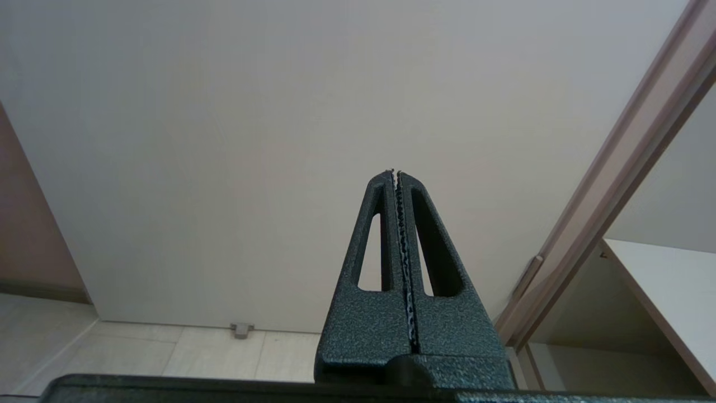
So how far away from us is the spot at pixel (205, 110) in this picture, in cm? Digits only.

48.5

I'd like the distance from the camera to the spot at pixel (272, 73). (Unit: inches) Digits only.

18.2

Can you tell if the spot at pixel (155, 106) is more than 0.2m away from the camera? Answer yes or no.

yes

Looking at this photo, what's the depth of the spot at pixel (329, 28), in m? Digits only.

0.432

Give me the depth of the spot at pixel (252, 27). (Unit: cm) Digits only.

42.7

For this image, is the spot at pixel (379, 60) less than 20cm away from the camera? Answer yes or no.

no

